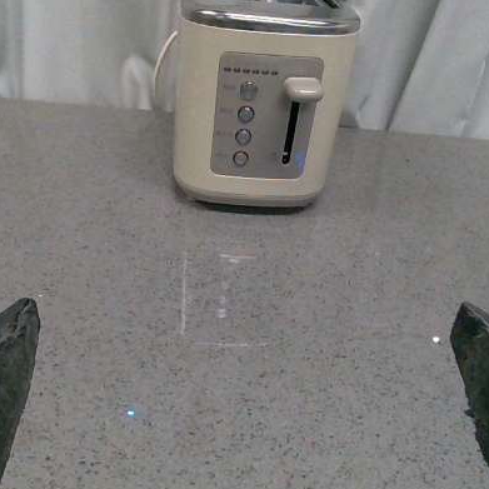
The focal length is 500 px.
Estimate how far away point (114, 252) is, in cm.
43.5
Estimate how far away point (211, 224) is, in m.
0.480
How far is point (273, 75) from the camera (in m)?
0.412
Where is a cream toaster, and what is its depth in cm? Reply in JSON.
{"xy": [265, 41], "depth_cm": 39.9}
